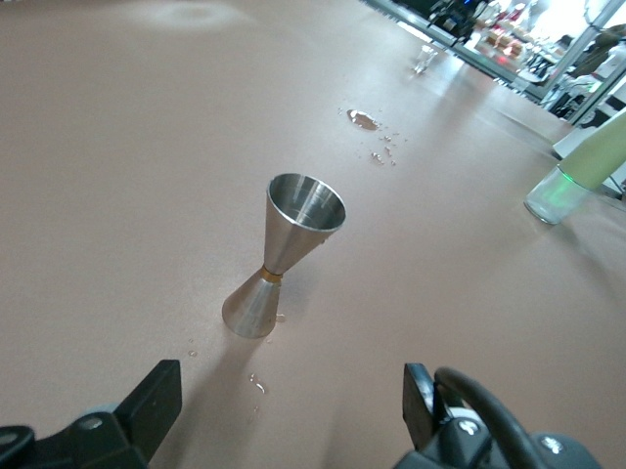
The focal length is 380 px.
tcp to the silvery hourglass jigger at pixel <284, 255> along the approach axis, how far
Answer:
62 millimetres
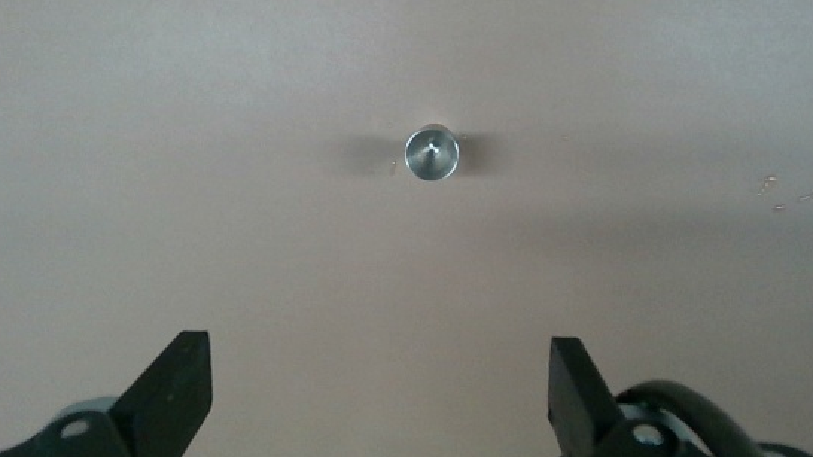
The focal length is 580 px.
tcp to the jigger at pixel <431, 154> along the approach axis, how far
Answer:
391 millimetres
